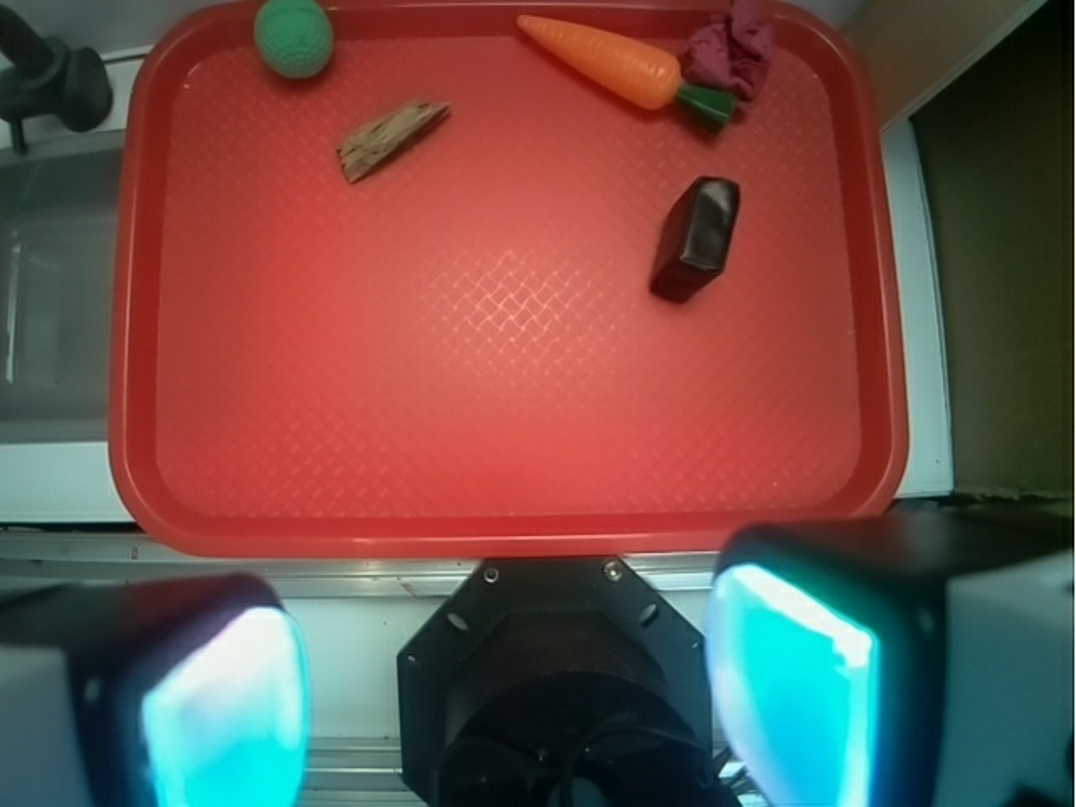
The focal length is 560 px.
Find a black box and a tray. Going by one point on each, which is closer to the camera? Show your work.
Black box: at (698, 237), depth ≈ 24.6 cm
Tray: at (505, 456), depth ≈ 27.7 cm
Comparison: 24.6 < 27.7
Closer to the camera: black box
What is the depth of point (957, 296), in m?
0.28
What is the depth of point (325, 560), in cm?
27.2
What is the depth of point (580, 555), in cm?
26.1
